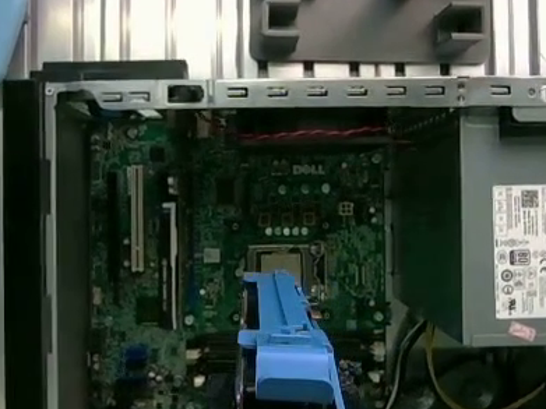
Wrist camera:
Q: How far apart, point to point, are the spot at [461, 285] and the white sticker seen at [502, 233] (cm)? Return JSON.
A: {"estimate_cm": 3.8}
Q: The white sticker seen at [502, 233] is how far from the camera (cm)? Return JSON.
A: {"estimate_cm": 32.7}
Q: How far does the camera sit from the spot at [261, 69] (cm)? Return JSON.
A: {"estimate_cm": 47.1}
